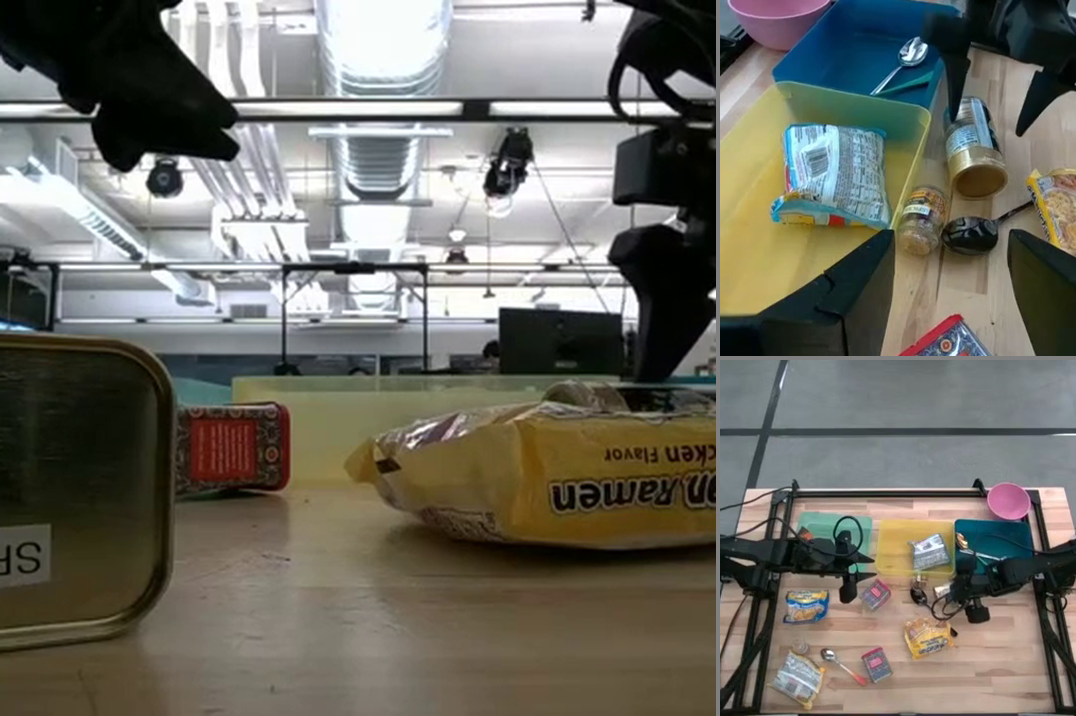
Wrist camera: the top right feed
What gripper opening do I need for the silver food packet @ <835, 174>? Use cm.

~9.5 centimetres

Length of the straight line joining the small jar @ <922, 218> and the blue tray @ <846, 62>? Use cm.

~33.7 centimetres

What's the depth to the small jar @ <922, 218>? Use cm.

~31.2 centimetres

